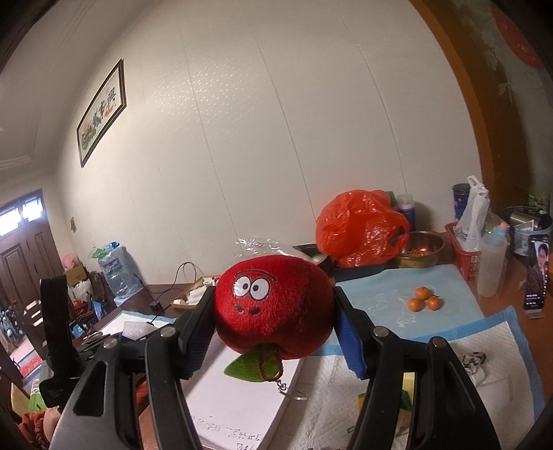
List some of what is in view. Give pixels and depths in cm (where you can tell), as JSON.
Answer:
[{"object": "red plush apple", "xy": [275, 312], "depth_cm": 9.0}, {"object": "padded sheet", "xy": [346, 398], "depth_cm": 27.1}, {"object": "phone", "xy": [536, 273]}]

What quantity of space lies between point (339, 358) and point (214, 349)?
317 millimetres

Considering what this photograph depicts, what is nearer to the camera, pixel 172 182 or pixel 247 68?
pixel 247 68

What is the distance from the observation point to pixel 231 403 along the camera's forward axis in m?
0.317

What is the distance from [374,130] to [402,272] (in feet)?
1.676

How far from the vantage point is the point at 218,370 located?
0.414 meters

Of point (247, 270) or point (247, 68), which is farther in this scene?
point (247, 68)

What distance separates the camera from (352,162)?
0.734m

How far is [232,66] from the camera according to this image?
732mm

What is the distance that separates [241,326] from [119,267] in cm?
177.5

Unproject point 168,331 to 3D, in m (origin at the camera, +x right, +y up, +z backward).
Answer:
(-0.043, -0.039, -0.072)

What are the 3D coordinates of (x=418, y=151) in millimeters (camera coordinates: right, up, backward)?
(536, 309, -623)

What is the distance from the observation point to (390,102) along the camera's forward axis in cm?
59.7

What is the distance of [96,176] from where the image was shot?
137.0 cm

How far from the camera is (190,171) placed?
990 mm

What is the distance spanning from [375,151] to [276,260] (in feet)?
2.491

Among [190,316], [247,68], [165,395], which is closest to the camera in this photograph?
[165,395]

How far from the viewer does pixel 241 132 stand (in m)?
0.836
